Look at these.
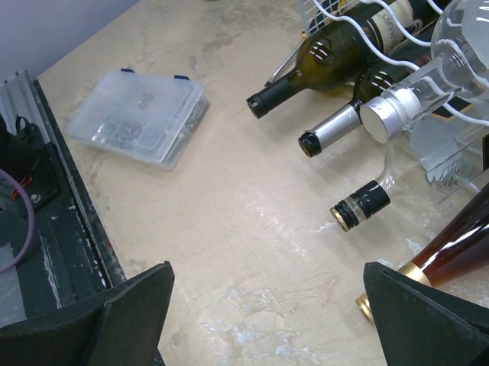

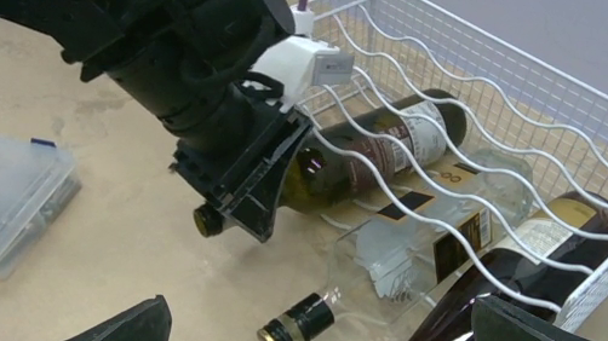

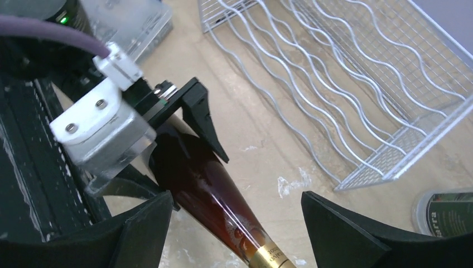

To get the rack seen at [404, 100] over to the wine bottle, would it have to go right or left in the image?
Left

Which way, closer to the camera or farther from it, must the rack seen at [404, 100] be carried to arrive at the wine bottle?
Closer

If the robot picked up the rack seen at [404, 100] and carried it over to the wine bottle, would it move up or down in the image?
Down

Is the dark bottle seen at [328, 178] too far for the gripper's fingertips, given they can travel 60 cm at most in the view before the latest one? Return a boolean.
False

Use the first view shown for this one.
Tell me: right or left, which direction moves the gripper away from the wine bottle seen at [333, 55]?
Left

